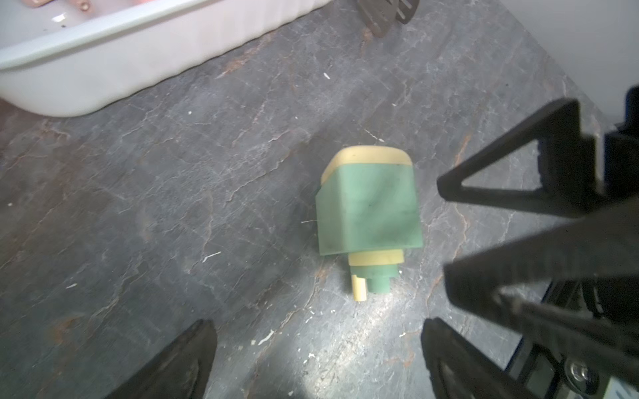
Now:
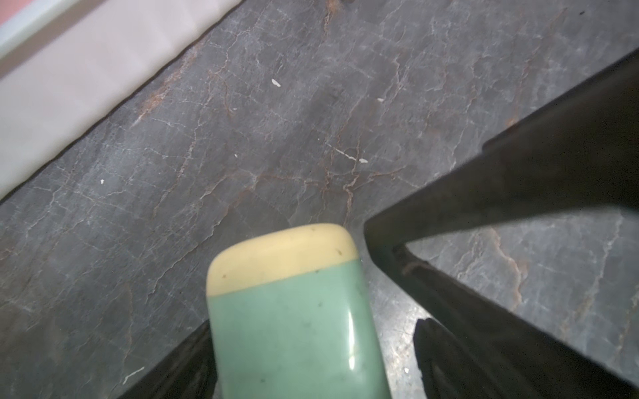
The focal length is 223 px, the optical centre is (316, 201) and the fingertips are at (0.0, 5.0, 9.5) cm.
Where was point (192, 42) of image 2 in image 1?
[270, 30]
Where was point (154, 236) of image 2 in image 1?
[232, 161]
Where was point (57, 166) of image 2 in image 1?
[150, 93]
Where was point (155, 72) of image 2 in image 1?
[241, 44]
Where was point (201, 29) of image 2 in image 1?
[281, 24]
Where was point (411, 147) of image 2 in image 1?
[410, 138]
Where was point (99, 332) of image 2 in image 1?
[183, 222]
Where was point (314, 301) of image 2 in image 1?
[395, 177]
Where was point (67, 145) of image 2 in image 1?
[165, 78]
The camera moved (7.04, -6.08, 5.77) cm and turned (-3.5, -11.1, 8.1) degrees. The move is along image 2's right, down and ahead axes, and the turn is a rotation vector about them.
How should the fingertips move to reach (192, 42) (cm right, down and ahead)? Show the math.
Same point in image 1: (270, 30)
Lens distortion: small
With the camera's turn undone = (270, 30) rotated by (3.5, 11.1, -8.1) degrees = (288, 19)
Disparity in x = 288 − 192 = 96 px
Pixels from centre = 288 − 316 = -28 px
Depth = (focal length × move right − pixels from centre × move ahead) ÷ disparity = (223 × 7.04 − (-28) × 5.77) ÷ 96 = (1569.92 − (-161.56)) ÷ 96 = 1731.48 ÷ 96 = 18.0 cm
Right of the camera ≈ -10.1 cm
Down from the camera ≈ -12.1 cm
Offset = (right, down, depth) − fingertips = (-10.1, -12.1, 18.0) − (0.0, 5.0, 9.5) = (-10.1, -17.1, 8.5) cm
Is that point where the fingertips would close? no
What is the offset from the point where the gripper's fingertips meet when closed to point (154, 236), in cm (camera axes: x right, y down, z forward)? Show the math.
Same point in image 1: (232, 161)
Lens distortion: small
With the camera's turn undone = (232, 161) rotated by (3.5, 11.1, -8.1) degrees = (272, 158)
Disparity in x = 272 − 154 = 118 px
Pixels from centre = 272 − 316 = -44 px
Depth = (focal length × move right − pixels from centre × move ahead) ÷ disparity = (223 × 7.04 − (-44) × 5.77) ÷ 118 = (1569.92 − (-253.88)) ÷ 118 = 1823.8 ÷ 118 = 15.5 cm
Right of the camera = (x − centre x) × depth ÷ focal length = (154 − 316) × 15.5 ÷ 223 = -11.3 cm
Down from the camera = (y − centre y) × depth ÷ focal length = (236 − 201) × 15.5 ÷ 223 = 2.4 cm
Offset = (right, down, depth) − fingertips = (-11.3, 2.4, 15.5) − (0.0, 5.0, 9.5) = (-11.3, -2.6, 6.0) cm
Is that point where the fingertips would close? no
